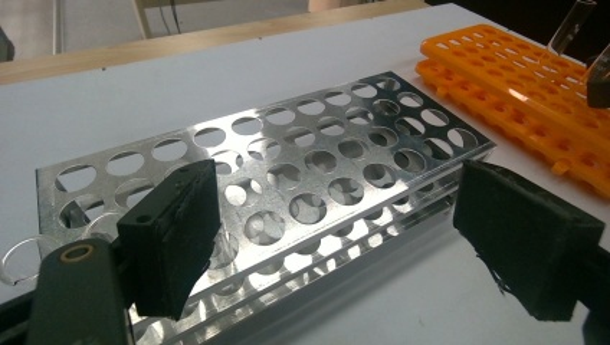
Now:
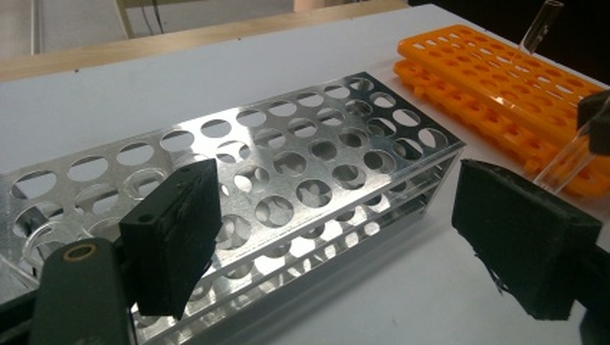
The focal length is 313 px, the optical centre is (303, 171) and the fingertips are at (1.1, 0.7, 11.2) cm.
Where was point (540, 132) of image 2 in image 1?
[569, 134]
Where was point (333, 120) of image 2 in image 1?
[358, 118]
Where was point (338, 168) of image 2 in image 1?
[368, 167]
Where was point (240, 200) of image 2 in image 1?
[274, 197]
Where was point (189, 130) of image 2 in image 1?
[220, 127]
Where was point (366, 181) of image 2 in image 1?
[397, 180]
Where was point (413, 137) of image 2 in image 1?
[443, 137]
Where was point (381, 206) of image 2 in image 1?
[408, 206]
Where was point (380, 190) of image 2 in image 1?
[409, 190]
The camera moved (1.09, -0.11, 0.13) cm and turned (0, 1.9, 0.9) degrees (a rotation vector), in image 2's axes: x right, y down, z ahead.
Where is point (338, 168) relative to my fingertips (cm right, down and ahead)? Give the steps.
In image 1: (368, 167)
Lens distortion: small
Without the rotation = (368, 167) rotated by (0, -1.9, -0.9) degrees = (357, 166)
Disparity in x = 357 - 338 = 19 px
Pixels from centre = 357 - 303 = 54 px
Depth = (focal length × move right - pixels from centre × move ahead) / disparity = (313 × 1.09 - 54 × 0.13) / 19 = (341.17 - 7.02) / 19 = 334.15 / 19 = 17.6 cm
Right of the camera = (x - centre x) × depth / focal length = (338 - 303) × 17.6 / 313 = 2.0 cm
Down from the camera = (y - centre y) × depth / focal length = (168 - 171) × 17.6 / 313 = -0.2 cm
Offset = (right, down, depth) - fingertips = (2.0, -0.2, 17.6) - (1.1, 0.7, 11.2) = (0.9, -0.9, 6.4) cm
Would closing now pinch that exact spot? no
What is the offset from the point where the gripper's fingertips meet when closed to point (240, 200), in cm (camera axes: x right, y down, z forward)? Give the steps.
In image 1: (274, 197)
Lens distortion: small
Without the rotation = (274, 197) rotated by (0, -1.9, -0.9) degrees = (264, 198)
Disparity in x = 264 - 240 = 24 px
Pixels from centre = 264 - 303 = -39 px
Depth = (focal length × move right - pixels from centre × move ahead) / disparity = (313 × 1.09 - (-39) × 0.13) / 24 = (341.17 - (-5.07)) / 24 = 346.24 / 24 = 14.4 cm
Right of the camera = (x - centre x) × depth / focal length = (240 - 303) × 14.4 / 313 = -2.9 cm
Down from the camera = (y - centre y) × depth / focal length = (200 - 171) × 14.4 / 313 = 1.3 cm
Offset = (right, down, depth) - fingertips = (-2.9, 1.3, 14.4) - (1.1, 0.7, 11.2) = (-4.0, 0.6, 3.2) cm
Would closing now pinch that exact spot? no
